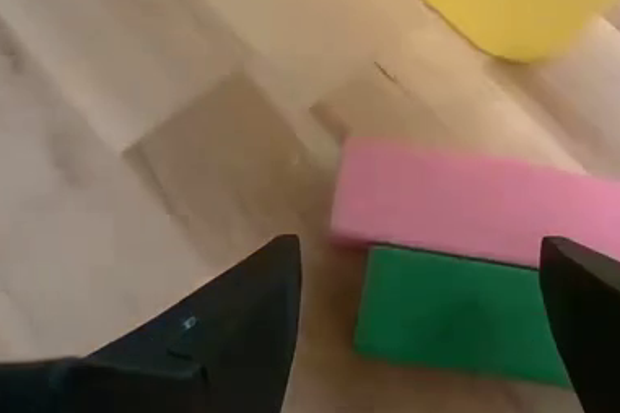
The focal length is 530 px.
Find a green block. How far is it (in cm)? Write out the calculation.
Location: (451, 309)
Endpoints: (460, 369), (475, 260)
Span in the image = √((475 − 460)² + (369 − 260)²) = 110 px
True span ≈ 2.3 cm
Depth = focal length × true span ÷ span in the image = 530 × 2.3 ÷ 110 = 11.1 cm
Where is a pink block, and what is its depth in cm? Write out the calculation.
Location: (451, 204)
Endpoints: (488, 257), (501, 160)
Span in the image = √((501 − 488)² + (257 − 160)²) = 98 px
True span ≈ 2.3 cm
Depth = focal length × true span ÷ span in the image = 530 × 2.3 ÷ 98 = 12.4 cm
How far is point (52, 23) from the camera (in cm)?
14.1
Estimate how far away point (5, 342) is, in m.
0.12
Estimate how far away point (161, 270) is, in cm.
12.4
